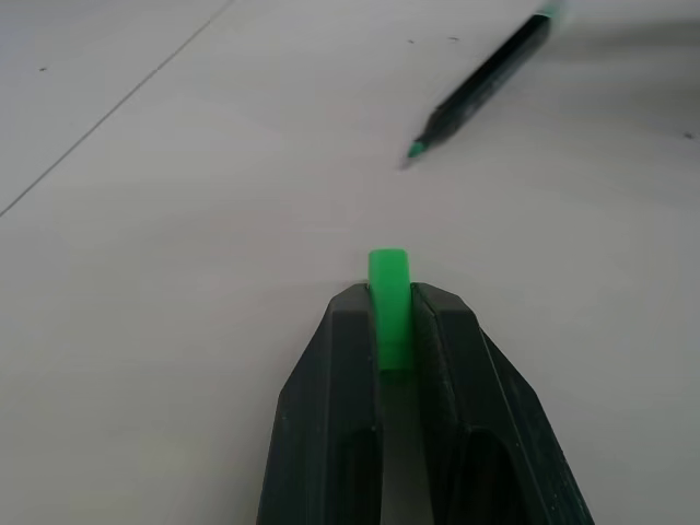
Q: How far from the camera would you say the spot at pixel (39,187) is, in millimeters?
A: Its depth is about 159 mm.
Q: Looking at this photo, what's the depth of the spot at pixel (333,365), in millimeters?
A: About 67 mm.
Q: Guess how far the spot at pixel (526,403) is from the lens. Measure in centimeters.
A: Around 6.4 cm.
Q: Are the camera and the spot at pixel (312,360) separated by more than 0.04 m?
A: yes
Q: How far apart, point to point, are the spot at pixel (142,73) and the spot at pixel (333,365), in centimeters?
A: It's about 20.6 cm.
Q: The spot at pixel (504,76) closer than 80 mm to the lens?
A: no
